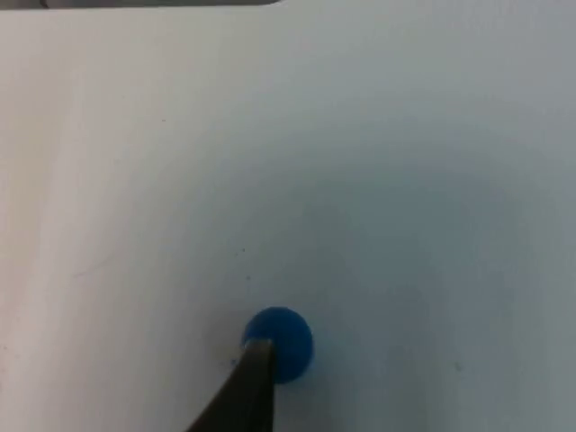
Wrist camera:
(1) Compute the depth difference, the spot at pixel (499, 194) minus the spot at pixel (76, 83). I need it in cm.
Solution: Close to -6.9 centimeters.
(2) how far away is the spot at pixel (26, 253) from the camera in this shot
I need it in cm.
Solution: 37.1 centimeters or so.
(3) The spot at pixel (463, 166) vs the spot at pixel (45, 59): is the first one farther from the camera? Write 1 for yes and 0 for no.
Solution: 0
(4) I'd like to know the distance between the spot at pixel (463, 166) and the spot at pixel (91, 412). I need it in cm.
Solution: The distance is about 28.2 centimeters.
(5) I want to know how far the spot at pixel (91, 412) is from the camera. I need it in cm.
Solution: Roughly 32.2 centimeters.
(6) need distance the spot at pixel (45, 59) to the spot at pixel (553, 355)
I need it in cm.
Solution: roughly 42.4 centimeters
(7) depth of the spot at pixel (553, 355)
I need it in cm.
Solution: That's 31.5 centimeters.
